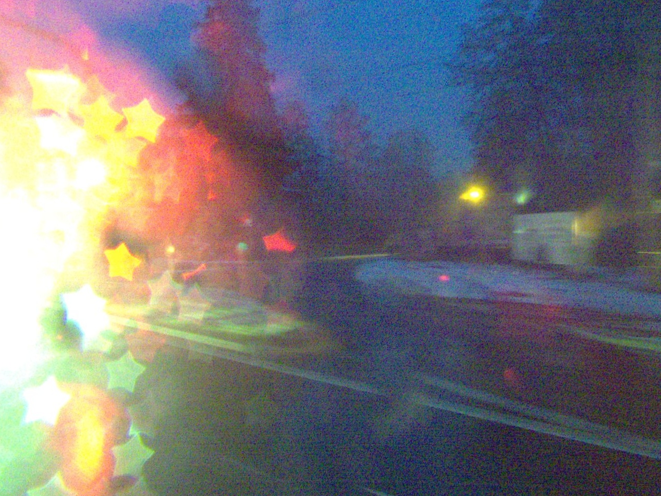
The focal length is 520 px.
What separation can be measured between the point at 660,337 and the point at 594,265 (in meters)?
8.05

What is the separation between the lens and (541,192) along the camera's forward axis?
2545 cm

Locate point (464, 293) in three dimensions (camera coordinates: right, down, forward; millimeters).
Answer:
(3418, 1120, 13611)

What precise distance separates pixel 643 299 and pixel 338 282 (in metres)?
8.61

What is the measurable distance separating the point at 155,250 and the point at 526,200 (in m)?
27.7

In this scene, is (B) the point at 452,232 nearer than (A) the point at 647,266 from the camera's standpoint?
No

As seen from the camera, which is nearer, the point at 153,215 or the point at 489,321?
the point at 489,321

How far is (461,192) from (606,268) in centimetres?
4136

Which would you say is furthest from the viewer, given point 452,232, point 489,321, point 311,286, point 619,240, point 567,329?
point 452,232

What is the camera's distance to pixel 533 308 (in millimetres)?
11159

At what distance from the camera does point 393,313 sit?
10780 millimetres

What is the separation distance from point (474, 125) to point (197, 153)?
73.1 ft

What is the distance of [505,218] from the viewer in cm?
2002

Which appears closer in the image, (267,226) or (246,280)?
(246,280)

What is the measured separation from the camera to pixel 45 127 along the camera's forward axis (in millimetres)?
13330

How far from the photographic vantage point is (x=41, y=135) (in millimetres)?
13383

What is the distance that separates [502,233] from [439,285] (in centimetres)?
603

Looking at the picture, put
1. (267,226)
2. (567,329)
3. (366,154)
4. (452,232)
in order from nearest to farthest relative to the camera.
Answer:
1. (567,329)
2. (452,232)
3. (267,226)
4. (366,154)

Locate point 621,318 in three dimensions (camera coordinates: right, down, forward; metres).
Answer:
(5.29, 1.24, 9.83)

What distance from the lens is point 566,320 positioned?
9.83m

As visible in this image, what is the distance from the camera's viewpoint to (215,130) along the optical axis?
135 ft

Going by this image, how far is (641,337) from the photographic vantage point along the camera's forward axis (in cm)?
820

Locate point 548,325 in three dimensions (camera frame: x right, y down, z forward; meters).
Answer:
(3.79, 1.30, 9.34)
